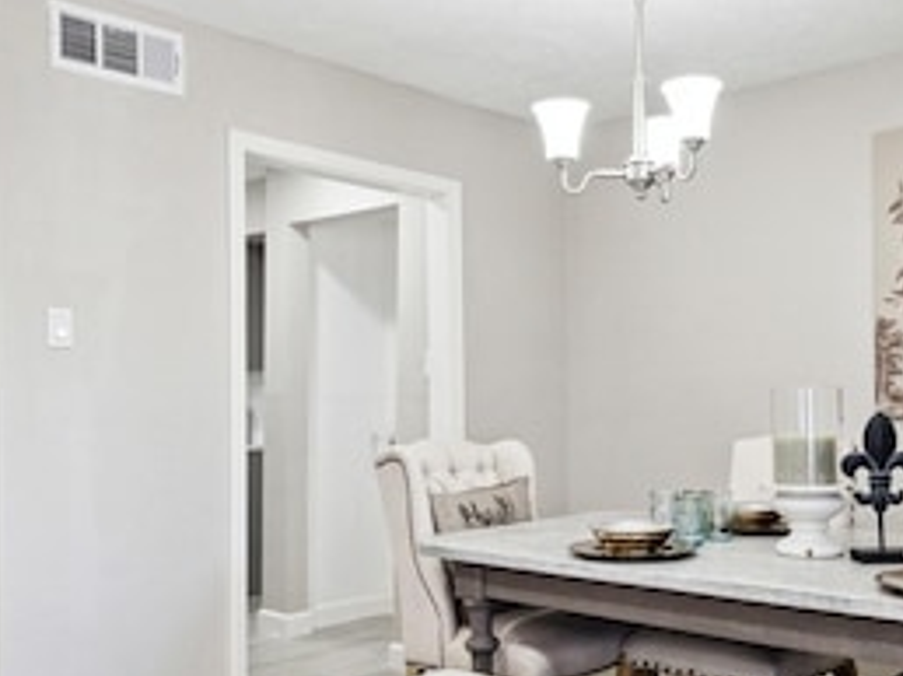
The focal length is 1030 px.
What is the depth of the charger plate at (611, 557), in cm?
251.4
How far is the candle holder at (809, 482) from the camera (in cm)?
244.3
